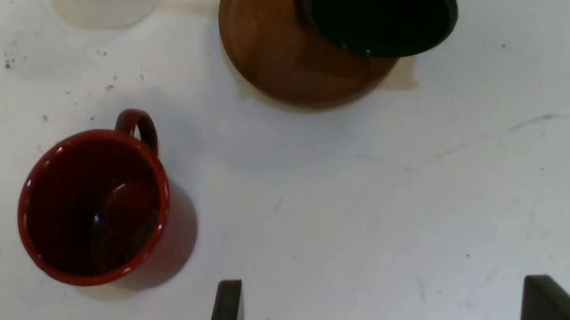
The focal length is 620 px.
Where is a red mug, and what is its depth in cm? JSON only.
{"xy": [94, 208], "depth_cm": 48.0}
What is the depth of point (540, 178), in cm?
43.3
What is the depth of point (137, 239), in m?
0.47
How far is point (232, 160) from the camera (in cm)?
47.8
